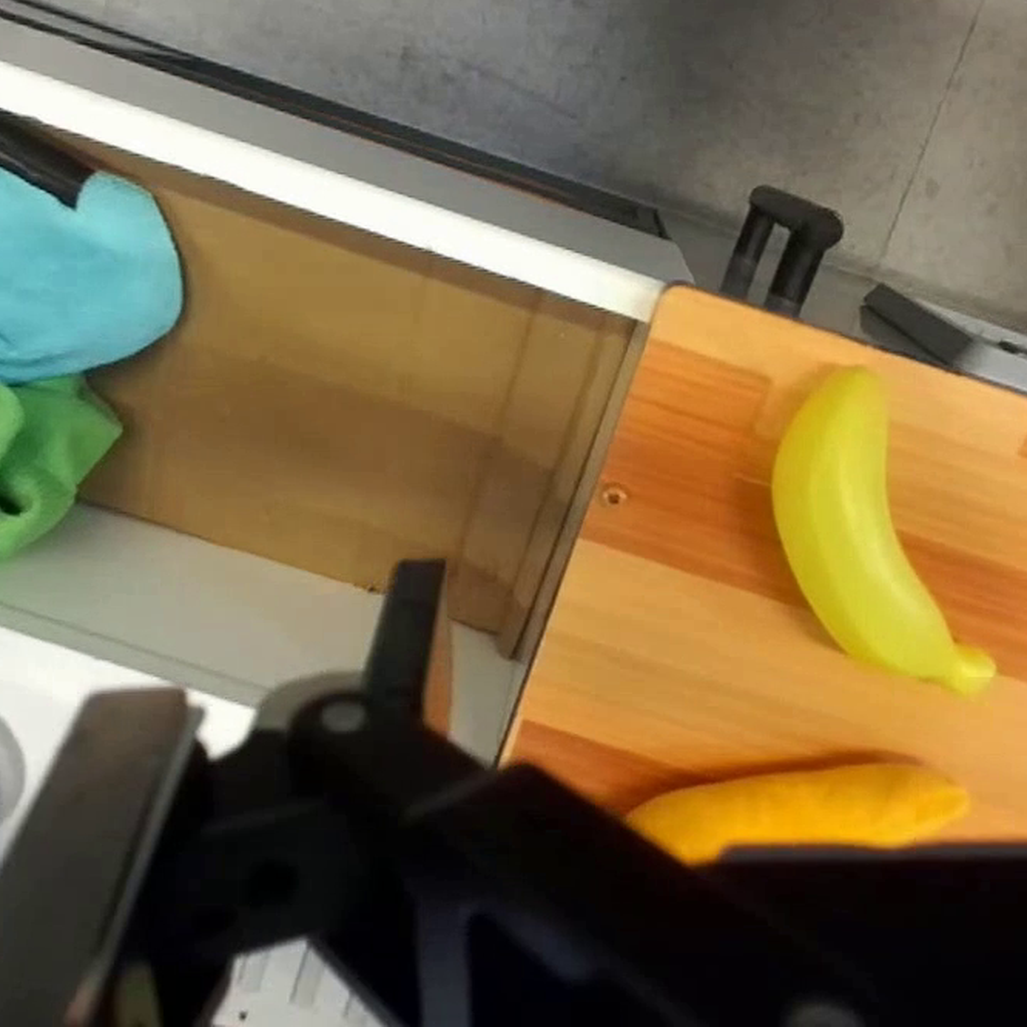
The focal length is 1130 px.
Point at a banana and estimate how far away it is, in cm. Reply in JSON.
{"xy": [868, 597], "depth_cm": 32.8}
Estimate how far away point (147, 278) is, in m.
0.42
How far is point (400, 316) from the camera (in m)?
0.43
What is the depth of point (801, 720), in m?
0.36
